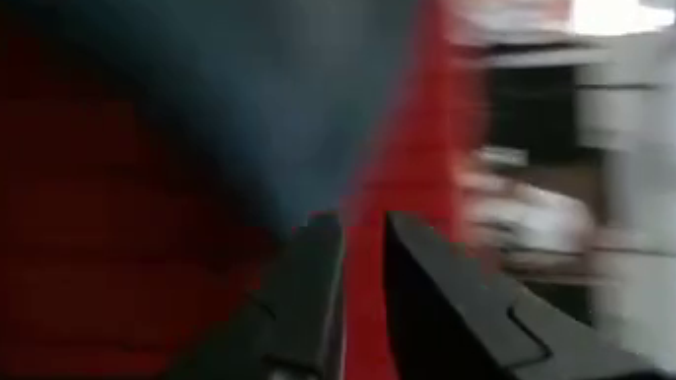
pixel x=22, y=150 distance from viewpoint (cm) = 21.0
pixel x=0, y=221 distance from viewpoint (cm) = 21.3
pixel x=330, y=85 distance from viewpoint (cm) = 18.9
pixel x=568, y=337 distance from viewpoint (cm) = 6.6
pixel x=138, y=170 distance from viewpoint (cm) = 20.4
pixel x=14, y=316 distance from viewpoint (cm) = 21.7
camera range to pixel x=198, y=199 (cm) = 20.0
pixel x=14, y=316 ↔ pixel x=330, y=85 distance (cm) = 13.6
